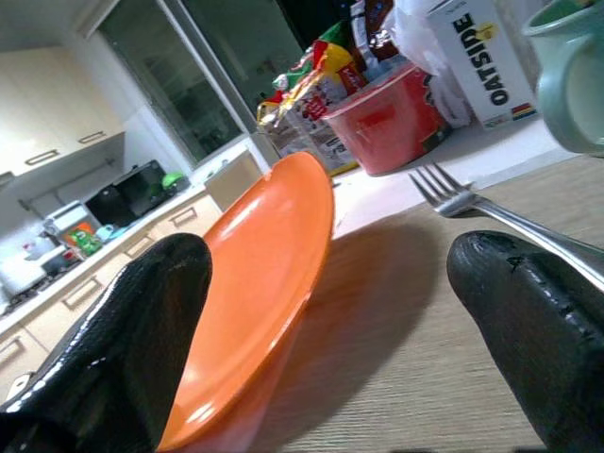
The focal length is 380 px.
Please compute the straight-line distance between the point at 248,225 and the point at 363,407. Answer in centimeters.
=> 19.7
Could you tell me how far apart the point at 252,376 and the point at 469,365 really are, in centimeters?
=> 9.5
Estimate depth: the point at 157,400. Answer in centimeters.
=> 7.0
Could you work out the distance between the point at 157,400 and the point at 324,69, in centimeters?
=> 45.2
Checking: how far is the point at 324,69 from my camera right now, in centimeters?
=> 46.1
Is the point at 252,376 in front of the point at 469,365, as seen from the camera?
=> no
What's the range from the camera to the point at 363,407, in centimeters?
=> 15.1
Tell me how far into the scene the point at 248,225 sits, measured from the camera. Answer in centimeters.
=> 32.1
